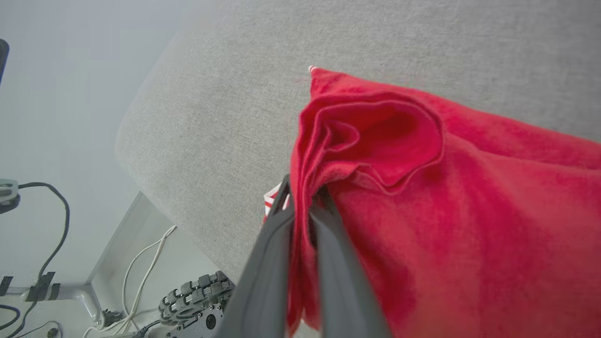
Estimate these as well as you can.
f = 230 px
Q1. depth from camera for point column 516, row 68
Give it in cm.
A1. approximately 14.4 centimeters

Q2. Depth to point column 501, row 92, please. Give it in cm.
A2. approximately 14.3 centimeters

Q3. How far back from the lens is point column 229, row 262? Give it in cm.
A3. approximately 22.6 centimeters

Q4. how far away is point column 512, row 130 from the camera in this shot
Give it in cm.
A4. approximately 12.9 centimeters

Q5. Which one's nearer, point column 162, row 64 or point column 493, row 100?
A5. point column 493, row 100

